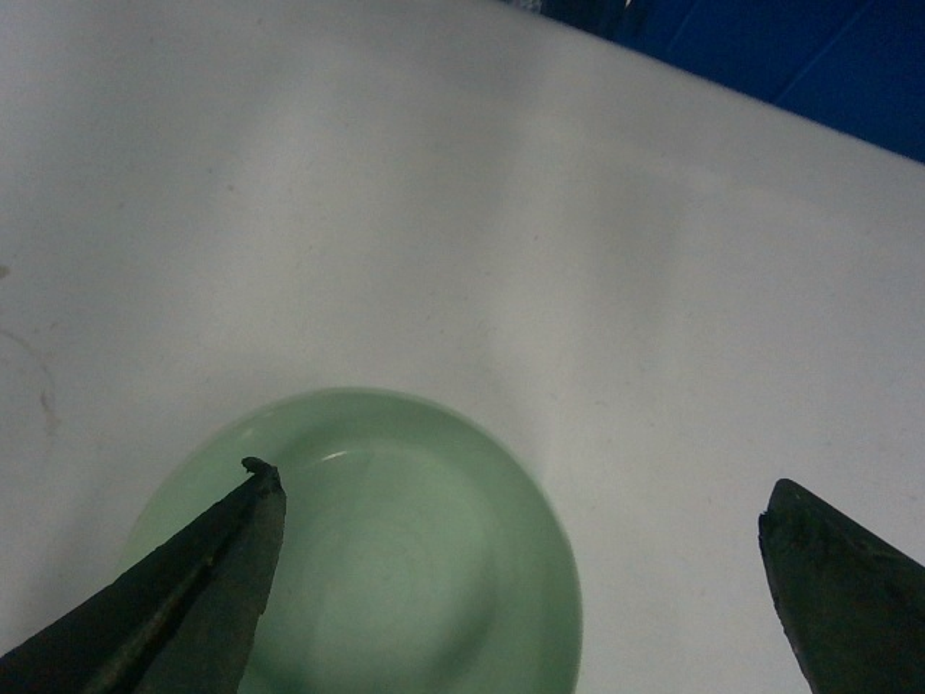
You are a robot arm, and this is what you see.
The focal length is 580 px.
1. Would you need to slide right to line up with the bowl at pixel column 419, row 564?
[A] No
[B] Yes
[A]
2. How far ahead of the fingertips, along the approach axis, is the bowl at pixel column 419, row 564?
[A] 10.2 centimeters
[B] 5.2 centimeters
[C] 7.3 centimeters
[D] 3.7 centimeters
[B]
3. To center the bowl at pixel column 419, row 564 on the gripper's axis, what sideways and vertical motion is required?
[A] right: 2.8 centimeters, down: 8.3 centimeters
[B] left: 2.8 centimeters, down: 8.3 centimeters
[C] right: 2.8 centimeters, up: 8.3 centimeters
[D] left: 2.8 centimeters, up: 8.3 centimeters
[B]
